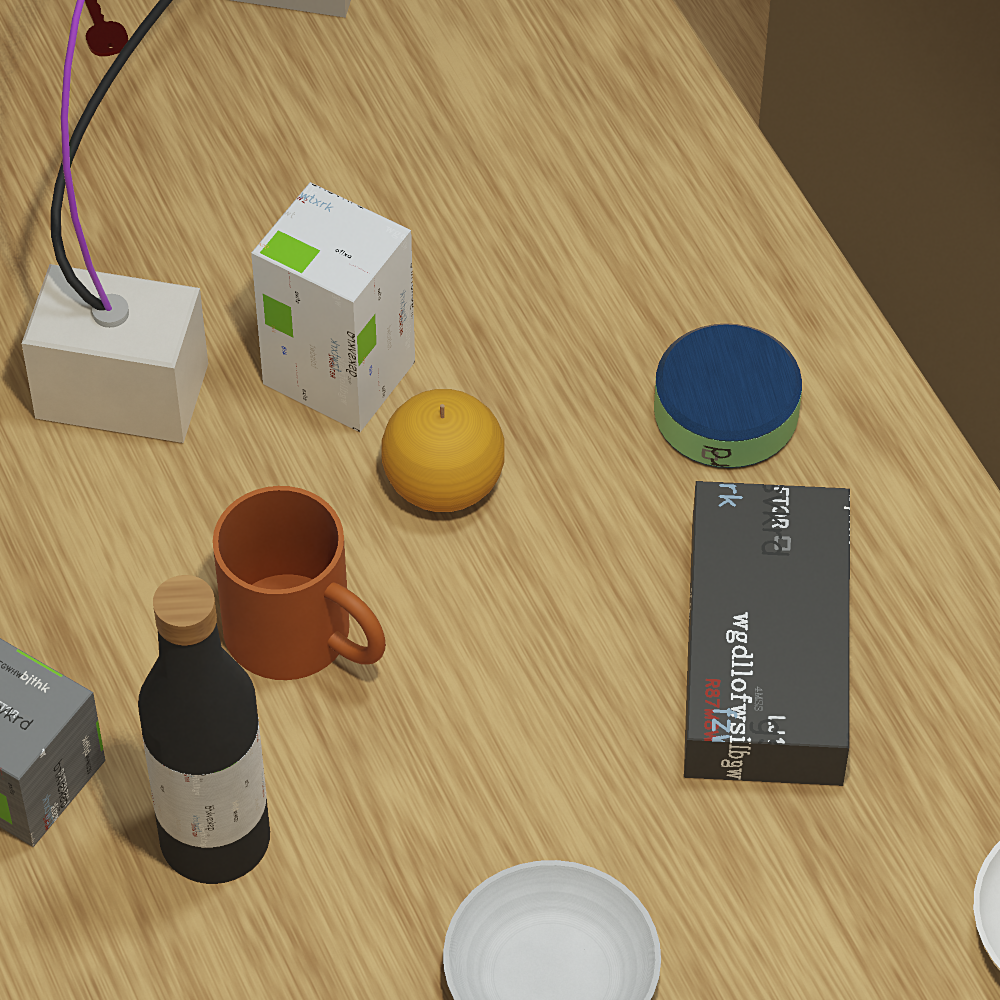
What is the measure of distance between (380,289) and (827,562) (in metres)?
0.29

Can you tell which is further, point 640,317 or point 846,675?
point 640,317

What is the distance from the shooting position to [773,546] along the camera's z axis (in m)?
1.95

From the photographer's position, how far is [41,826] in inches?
74.26

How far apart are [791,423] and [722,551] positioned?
0.12 meters

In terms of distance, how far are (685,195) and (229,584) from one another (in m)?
0.43

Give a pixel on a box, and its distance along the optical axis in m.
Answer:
[335,306], 1.961 m

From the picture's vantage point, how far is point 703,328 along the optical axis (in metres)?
2.05

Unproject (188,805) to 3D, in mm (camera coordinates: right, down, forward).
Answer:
(-161, 158, 1811)

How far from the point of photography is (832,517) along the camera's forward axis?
6.446 ft

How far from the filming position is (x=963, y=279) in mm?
2844

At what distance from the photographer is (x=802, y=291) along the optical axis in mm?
2110

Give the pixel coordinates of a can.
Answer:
(727, 395)

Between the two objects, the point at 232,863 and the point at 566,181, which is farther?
the point at 566,181

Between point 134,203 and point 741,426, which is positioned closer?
point 741,426

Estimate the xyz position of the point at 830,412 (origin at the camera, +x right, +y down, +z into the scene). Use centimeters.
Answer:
(19.4, -5.1, 205.8)

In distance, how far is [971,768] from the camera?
192.0cm

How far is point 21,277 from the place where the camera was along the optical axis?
6.941ft

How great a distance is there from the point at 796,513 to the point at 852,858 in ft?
0.67
